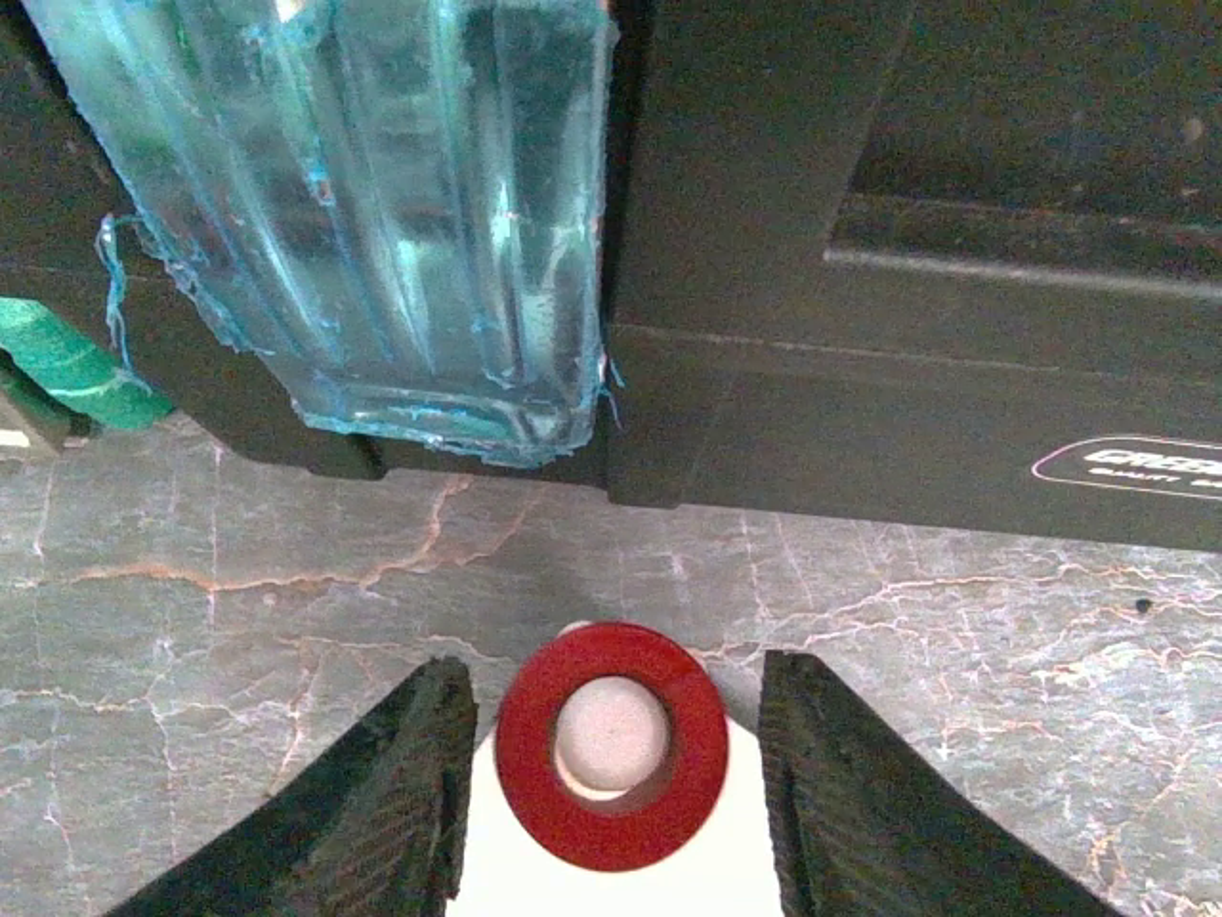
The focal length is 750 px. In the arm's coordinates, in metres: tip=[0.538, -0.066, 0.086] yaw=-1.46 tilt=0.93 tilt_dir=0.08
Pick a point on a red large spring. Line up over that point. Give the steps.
Red large spring: pixel (611, 742)
Spot straight below the gripper: (628, 728)
Offset right in the image ≈ -0.002 m
Offset up in the image ≈ -0.002 m
Image right, in the arm's axes = (cos(yaw), sin(yaw)) = (cos(-1.46), sin(-1.46)) = (0.111, -0.994)
Image up, in the arm's axes = (-sin(yaw), cos(yaw)) = (0.994, 0.111)
Move = offset right × image right + offset up × image up = -0.002 × (0.111, -0.994) + (-0.002) × (0.994, 0.111) = (-0.002, 0.002) m
New position = tip + move = (0.538, -0.066) + (-0.002, 0.002) = (0.536, -0.064) m
Distance to move = √((-0.002)² + 0.002²) = 0.003 m
Lined up before the move (within 0.02 m)? 0.003 < 0.02, so yes
